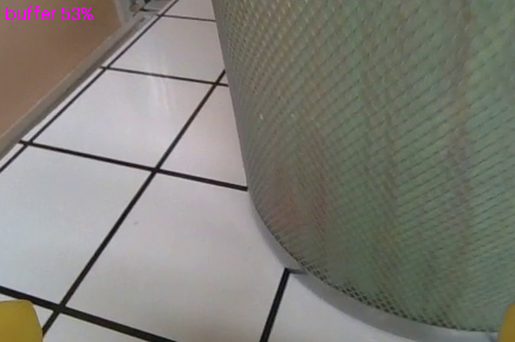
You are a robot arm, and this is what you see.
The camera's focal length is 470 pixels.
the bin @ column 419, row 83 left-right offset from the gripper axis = Right 0.04 metres
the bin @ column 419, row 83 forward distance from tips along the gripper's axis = 0.05 metres
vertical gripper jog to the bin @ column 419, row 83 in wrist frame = Up 0.04 metres
